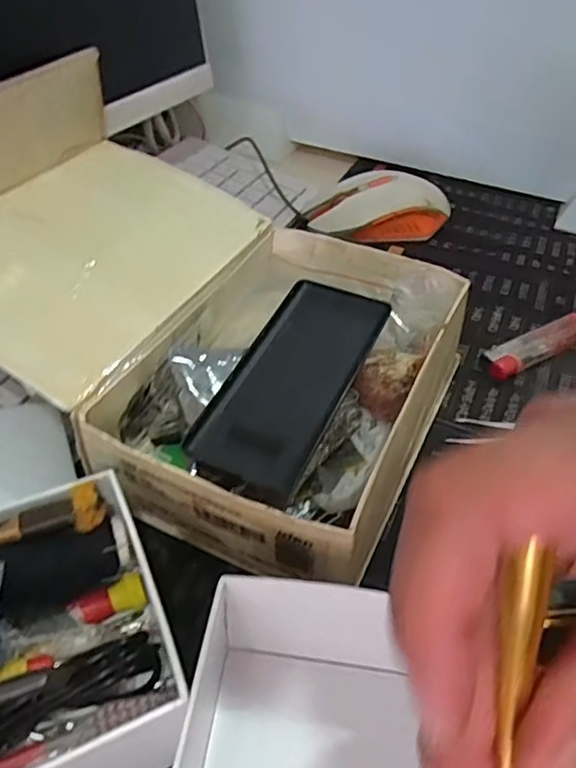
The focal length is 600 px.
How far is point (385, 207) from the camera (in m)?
0.467
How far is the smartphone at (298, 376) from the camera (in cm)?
29.1
